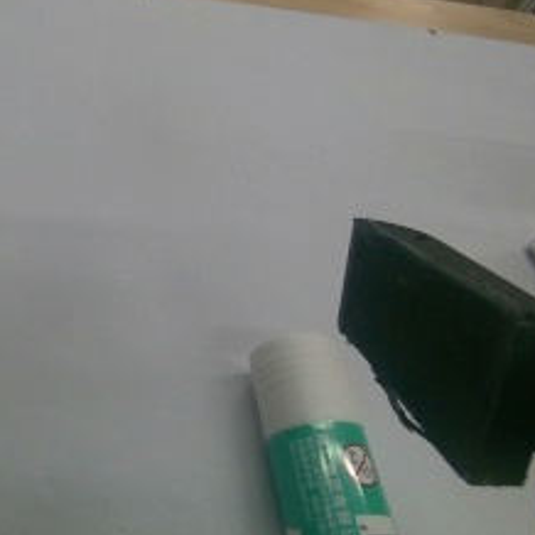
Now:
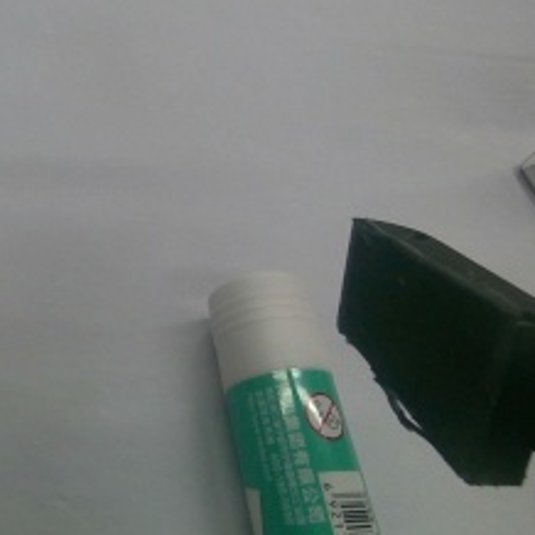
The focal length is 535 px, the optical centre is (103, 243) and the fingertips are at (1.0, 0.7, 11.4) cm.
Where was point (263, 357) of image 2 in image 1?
[302, 409]
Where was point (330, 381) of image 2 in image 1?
[362, 433]
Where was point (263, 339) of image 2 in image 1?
[302, 394]
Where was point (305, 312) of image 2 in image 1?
[338, 371]
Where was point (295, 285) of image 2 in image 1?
[328, 346]
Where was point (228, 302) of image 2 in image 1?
[268, 360]
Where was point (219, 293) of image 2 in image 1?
[260, 351]
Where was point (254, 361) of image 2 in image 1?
[293, 413]
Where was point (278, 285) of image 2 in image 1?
[313, 346]
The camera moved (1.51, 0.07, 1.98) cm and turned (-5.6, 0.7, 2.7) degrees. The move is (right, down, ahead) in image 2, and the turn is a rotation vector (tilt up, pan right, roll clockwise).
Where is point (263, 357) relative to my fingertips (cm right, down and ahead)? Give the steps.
In image 1: (302, 409)
Lens distortion: small
With the camera's turn undone = (302, 409) rotated by (5.6, -0.7, -2.7) degrees = (296, 344)
Disparity in x = 296 - 263 = 33 px
Pixels from centre = 296 - 103 = 193 px
Depth = (focal length * move right - pixels from centre * move ahead) / disparity = (535 * 1.51 - 193 * 1.98) / 33 = (807.85 - 382.14) / 33 = 425.71 / 33 = 12.9 cm
Right of the camera = (x - centre x) * depth / focal length = (263 - 103) * 12.9 / 535 = 3.9 cm
Down from the camera = (y - centre y) * depth / focal length = (357 - 243) * 12.9 / 535 = 2.7 cm
From the fingertips = (right, down, depth) - fingertips = (3.9, 2.7, 12.9) - (1.0, 0.7, 11.4) = (2.9, 2.0, 1.5) cm
Between the fingers? no
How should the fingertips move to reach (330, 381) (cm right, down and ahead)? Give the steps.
In image 1: (362, 433)
Lens distortion: small
With the camera's turn undone = (362, 433) rotated by (5.6, -0.7, -2.7) degrees = (354, 363)
Disparity in x = 354 - 330 = 24 px
Pixels from centre = 354 - 103 = 251 px
Depth = (focal length * move right - pixels from centre * move ahead) / disparity = (535 * 1.51 - 251 * 1.98) / 24 = (807.85 - 496.98) / 24 = 310.87 / 24 = 13.0 cm
Right of the camera = (x - centre x) * depth / focal length = (330 - 103) * 13.0 / 535 = 5.5 cm
Down from the camera = (y - centre y) * depth / focal length = (381 - 243) * 13.0 / 535 = 3.4 cm
From the fingertips = (right, down, depth) - fingertips = (5.5, 3.4, 13.0) - (1.0, 0.7, 11.4) = (4.5, 2.7, 1.6) cm
Between the fingers? no
